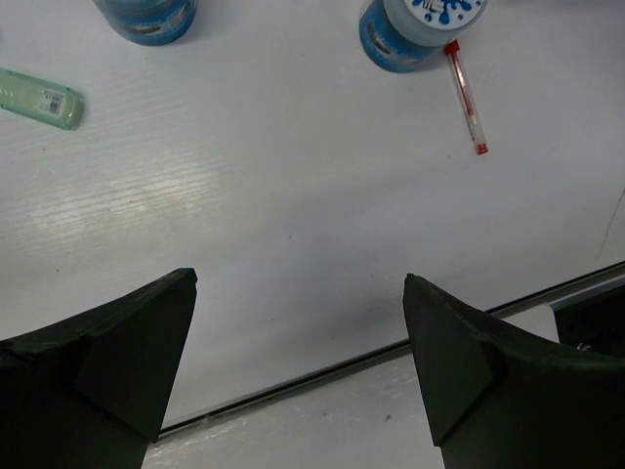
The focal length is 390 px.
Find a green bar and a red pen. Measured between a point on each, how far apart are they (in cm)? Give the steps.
Green bar: pixel (39, 99), depth ≈ 24.3 cm
Red pen: pixel (466, 99), depth ≈ 31.0 cm
Difference across the image ≈ 30.1 cm
Depth difference = 31.0 − 24.3 = 6.7 cm
Straight-line distance = √(difference across the image² + depth difference²) = √(30.1² + 6.7²) = 30.8 cm
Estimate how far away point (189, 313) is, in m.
0.147
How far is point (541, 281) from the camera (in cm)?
33.9
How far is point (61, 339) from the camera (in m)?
0.080
